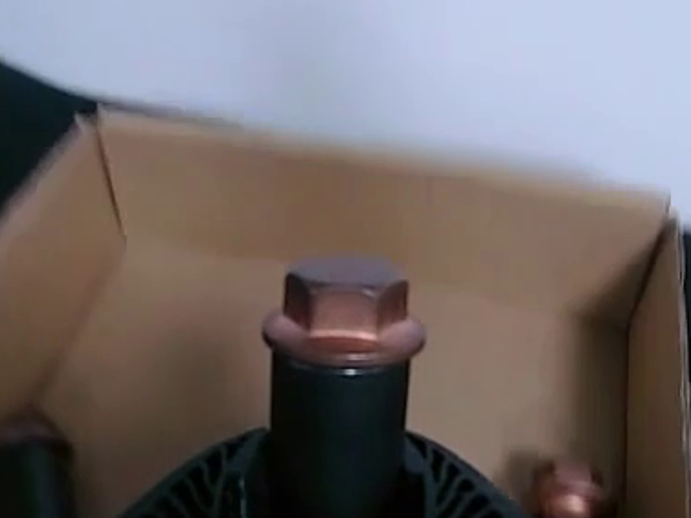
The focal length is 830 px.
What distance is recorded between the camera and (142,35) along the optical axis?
28.4 centimetres

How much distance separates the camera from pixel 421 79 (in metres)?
0.264

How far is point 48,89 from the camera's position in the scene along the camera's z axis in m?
0.320

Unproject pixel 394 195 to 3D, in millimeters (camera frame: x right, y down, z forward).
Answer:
(14, -18, 241)

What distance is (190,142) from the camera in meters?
0.249

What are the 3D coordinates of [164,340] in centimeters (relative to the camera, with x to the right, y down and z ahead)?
(-5.7, 2.6, 26.0)

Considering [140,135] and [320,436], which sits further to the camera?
[140,135]

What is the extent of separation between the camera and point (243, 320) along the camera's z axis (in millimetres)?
262

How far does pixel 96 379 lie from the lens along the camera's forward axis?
0.253 m

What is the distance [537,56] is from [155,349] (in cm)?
14.5

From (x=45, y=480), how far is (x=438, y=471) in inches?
5.04

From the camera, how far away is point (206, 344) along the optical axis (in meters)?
0.258

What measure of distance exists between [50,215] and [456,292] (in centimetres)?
12.4

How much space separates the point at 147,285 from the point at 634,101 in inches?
6.38

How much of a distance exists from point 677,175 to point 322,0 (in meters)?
0.121

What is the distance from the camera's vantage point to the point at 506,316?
255mm

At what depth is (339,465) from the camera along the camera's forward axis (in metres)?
0.108

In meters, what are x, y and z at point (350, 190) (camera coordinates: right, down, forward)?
(0.001, -0.020, 0.243)

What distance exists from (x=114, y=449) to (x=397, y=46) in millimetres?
146

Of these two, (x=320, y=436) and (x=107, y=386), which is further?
(x=107, y=386)

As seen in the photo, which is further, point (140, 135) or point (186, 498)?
point (140, 135)
